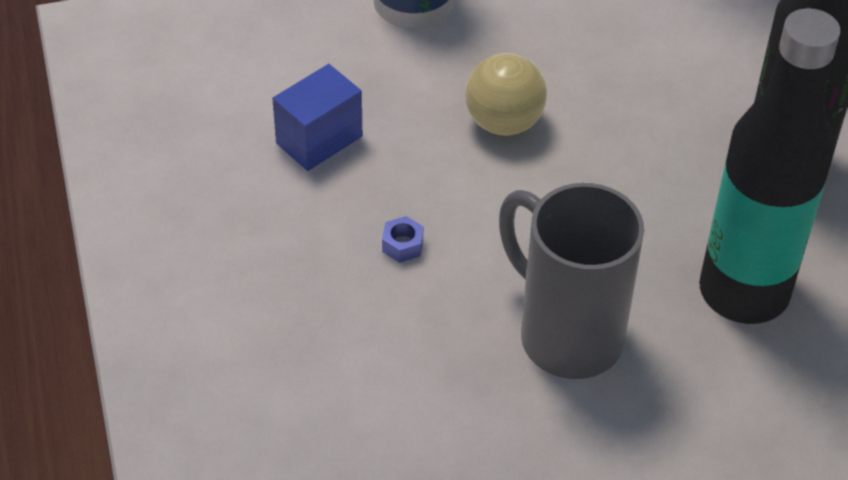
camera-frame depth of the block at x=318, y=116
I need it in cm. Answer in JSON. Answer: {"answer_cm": 113.3}
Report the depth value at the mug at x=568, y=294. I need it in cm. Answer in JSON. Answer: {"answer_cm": 99.2}
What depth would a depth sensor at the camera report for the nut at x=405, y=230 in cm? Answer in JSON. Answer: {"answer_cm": 112.2}
